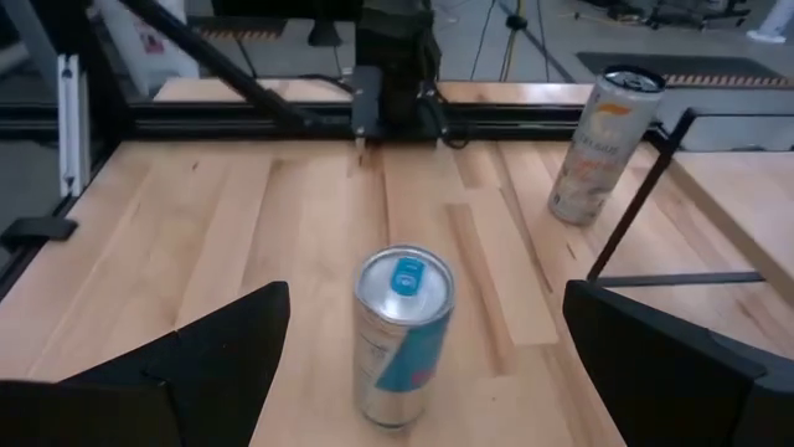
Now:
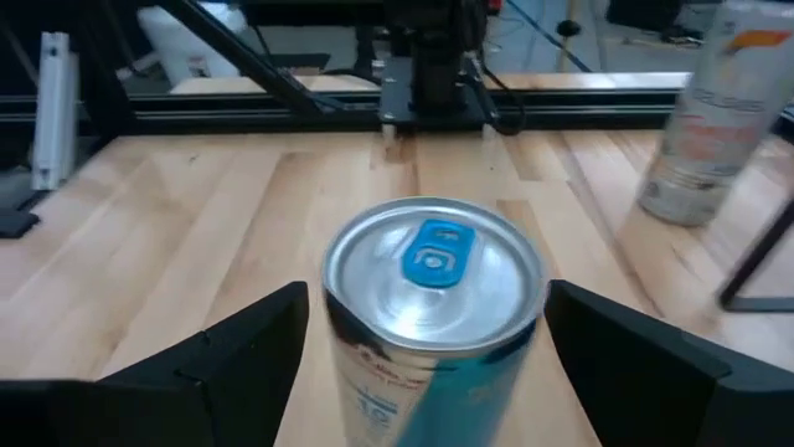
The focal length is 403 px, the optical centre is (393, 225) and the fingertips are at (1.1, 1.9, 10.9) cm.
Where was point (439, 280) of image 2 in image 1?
[408, 292]
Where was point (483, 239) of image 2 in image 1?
[429, 268]
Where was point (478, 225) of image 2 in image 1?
[427, 260]
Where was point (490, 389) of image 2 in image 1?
[432, 341]
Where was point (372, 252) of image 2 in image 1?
[377, 277]
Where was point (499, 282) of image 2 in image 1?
[436, 291]
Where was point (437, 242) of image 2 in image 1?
[407, 271]
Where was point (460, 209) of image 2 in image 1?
[419, 250]
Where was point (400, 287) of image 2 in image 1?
[390, 294]
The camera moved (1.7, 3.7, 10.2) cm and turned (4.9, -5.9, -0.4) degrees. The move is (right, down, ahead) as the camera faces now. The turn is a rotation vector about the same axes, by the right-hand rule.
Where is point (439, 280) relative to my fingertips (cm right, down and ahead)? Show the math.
Match in image 1: (408, 292)
Lens distortion: small
Corrected for the turn = (408, 292) rotated by (-4.9, 5.9, 0.4) degrees = (450, 329)
Disparity in y = 329 - 280 = 49 px
Pixels from centre = 329 - 225 = 104 px
Depth = (focal length × move down - pixels from centre × move ahead) / disparity = (403 × 3.7 - 104 × 10.2) / 49 = (1491.1 - 1060.8) / 49 = 430.3 / 49 = 8.8 cm
Right of the camera = (x - centre x) × depth / focal length = (439 - 393) × 8.8 / 403 = 1.0 cm
Down from the camera = (y - centre y) × depth / focal length = (280 - 225) × 8.8 / 403 = 1.2 cm
Offset = (right, down, depth) - fingertips = (1.0, 1.2, 8.8) - (1.1, 1.9, 10.9) = (-0.1, -0.7, -2.1) cm
Is that point where the fingertips would close? maybe
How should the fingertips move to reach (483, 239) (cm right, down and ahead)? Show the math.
Match in image 1: (429, 268)
Lens distortion: small
Corrected for the turn = (429, 268) rotated by (-4.9, 5.9, 0.4) degrees = (472, 305)
Disparity in y = 305 - 239 = 66 px
Pixels from centre = 305 - 225 = 80 px
Depth = (focal length × move down - pixels from centre × move ahead) / disparity = (403 × 3.7 - 80 × 10.2) / 66 = (1491.1 - 816) / 66 = 675.1 / 66 = 10.2 cm
Right of the camera = (x - centre x) × depth / focal length = (483 - 393) × 10.2 / 403 = 2.3 cm
Down from the camera = (y - centre y) × depth / focal length = (239 - 225) × 10.2 / 403 = 0.4 cm
Offset = (right, down, depth) - fingertips = (2.3, 0.4, 10.2) - (1.1, 1.9, 10.9) = (1.2, -1.5, -0.7) cm
Is that point where the fingertips would close? maybe
